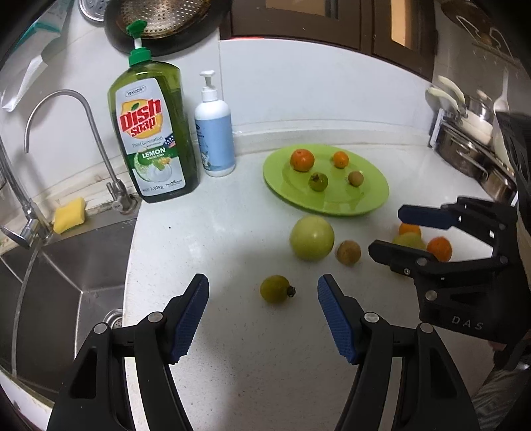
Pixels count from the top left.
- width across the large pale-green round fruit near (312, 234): 0.048 m
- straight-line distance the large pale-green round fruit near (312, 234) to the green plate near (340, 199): 0.124 m
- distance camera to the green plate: 0.296 m
